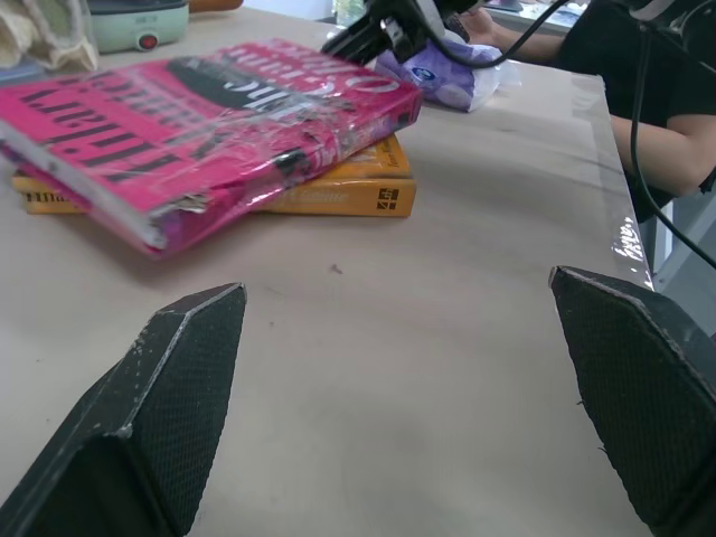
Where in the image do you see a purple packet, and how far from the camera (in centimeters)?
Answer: (448, 84), 44.5 cm
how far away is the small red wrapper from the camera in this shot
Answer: This image doesn't seem to have a small red wrapper in it.
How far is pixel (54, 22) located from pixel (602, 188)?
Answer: about 50.6 cm
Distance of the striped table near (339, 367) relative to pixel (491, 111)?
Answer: I can't spot any striped table.
